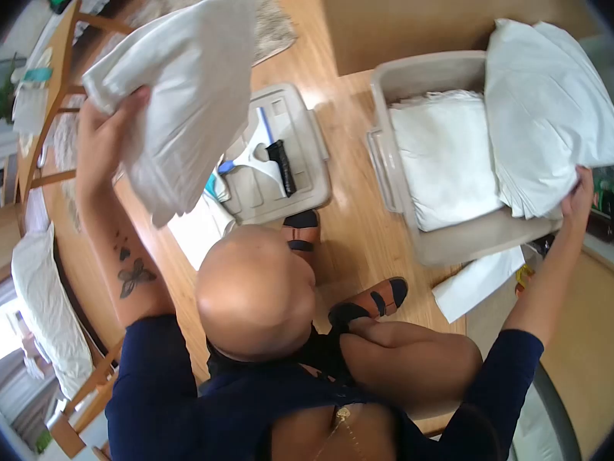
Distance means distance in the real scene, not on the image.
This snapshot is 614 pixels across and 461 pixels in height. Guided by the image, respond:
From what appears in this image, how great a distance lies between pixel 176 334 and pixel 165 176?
0.695 ft

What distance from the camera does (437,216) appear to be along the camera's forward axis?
0.397m

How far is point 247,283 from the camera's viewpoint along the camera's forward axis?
203 millimetres

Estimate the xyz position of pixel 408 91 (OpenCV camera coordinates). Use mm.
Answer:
(239, -327, 448)

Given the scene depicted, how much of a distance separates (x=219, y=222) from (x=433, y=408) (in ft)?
1.941

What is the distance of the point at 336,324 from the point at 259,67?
698mm

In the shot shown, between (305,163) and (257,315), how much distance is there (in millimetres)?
407

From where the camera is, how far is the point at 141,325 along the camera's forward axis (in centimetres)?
23.6

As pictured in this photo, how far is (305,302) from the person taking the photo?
0.871 feet

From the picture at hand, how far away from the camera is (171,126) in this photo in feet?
0.645

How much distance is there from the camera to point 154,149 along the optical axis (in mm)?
202

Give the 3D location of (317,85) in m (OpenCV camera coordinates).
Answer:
(0.026, -0.356, 0.502)

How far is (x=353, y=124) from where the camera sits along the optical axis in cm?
51.7

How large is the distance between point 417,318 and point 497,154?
522mm

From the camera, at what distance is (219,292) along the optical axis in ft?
0.673

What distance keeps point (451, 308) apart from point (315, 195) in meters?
0.502

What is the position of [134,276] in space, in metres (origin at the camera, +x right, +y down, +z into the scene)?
(-0.202, 0.053, 0.218)

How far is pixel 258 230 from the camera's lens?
243 millimetres
